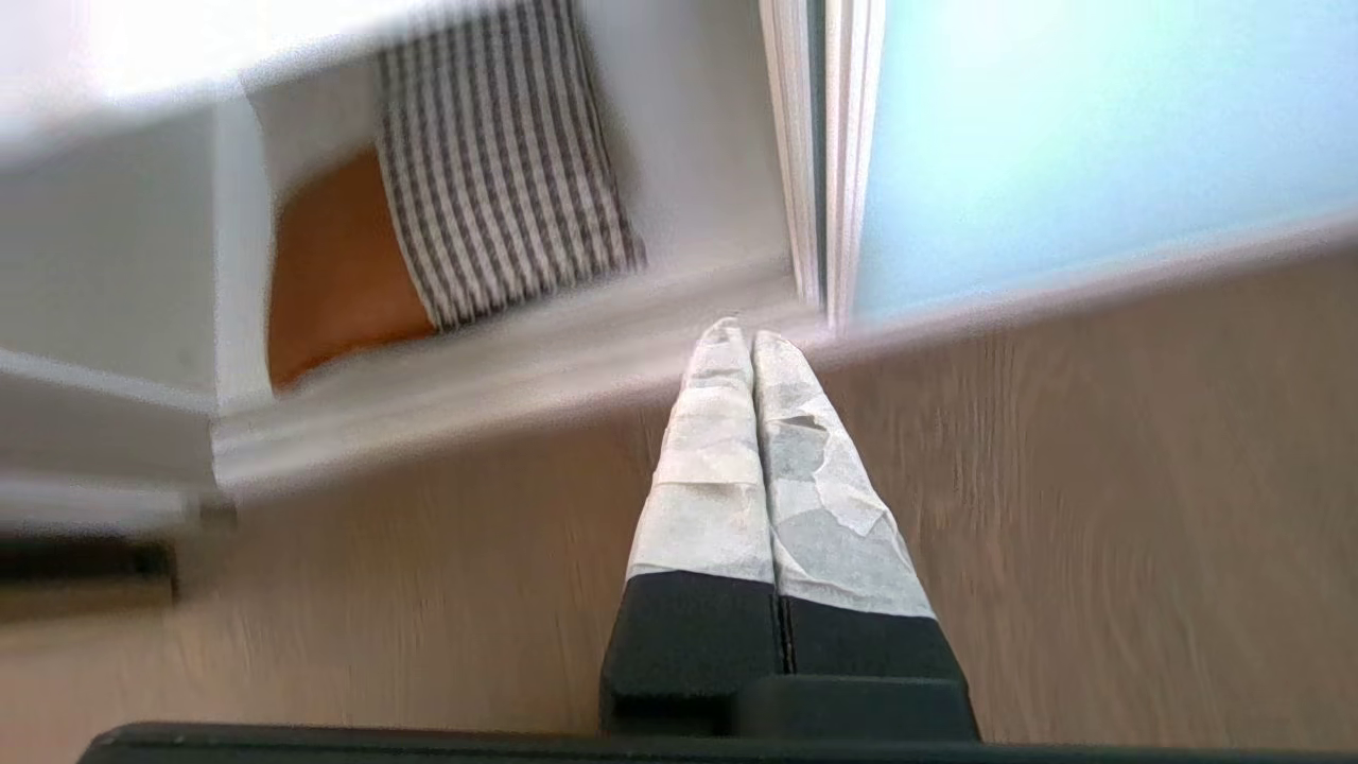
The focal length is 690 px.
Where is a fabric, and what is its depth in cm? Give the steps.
Position in the image: (511, 224)
Endpoints: (388, 194), (599, 132)
Span in the image = sqrt((599 - 388)^2 + (194 - 132)^2) = 220 px
Actual span: about 22.6 cm
Depth = focal length * actual span / span in the image = 690 * 22.6 / 220 = 70.9 cm
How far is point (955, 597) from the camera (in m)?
0.708
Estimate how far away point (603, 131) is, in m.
0.742
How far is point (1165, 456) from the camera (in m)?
0.707
